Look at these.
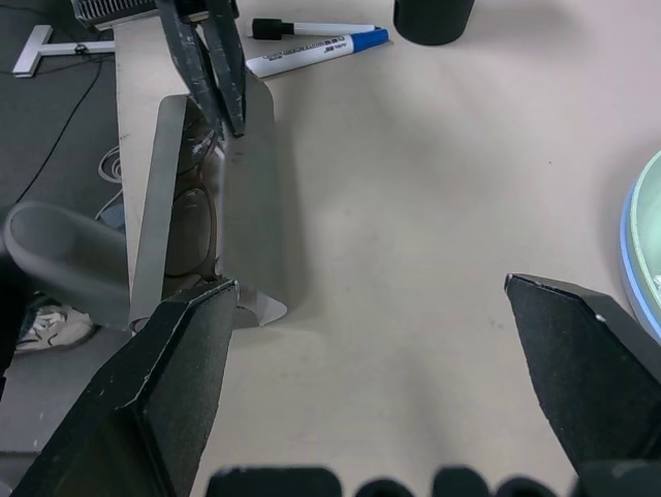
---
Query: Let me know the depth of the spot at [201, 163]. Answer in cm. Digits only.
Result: 20.3
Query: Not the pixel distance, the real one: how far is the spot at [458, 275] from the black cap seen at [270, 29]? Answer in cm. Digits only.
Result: 22.4
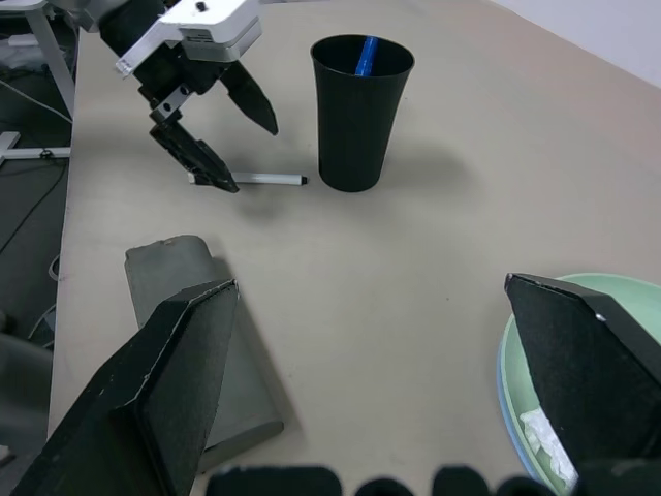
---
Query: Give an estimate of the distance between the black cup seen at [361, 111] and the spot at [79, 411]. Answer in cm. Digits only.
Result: 27.4
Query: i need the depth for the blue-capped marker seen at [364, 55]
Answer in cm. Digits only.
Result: 32.4
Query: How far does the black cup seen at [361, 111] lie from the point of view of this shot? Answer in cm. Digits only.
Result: 29.5
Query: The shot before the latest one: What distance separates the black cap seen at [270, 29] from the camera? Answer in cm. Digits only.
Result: 29.7
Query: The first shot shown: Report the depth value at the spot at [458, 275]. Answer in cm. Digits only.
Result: 20.7
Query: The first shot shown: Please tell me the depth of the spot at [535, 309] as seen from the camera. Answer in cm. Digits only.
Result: 9.1
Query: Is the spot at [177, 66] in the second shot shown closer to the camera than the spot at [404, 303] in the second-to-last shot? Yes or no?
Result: no
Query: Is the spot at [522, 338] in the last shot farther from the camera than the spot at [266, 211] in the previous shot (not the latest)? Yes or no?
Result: no
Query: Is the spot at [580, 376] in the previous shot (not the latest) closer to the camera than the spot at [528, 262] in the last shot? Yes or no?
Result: yes
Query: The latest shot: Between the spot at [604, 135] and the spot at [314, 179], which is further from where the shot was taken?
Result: spot at [604, 135]
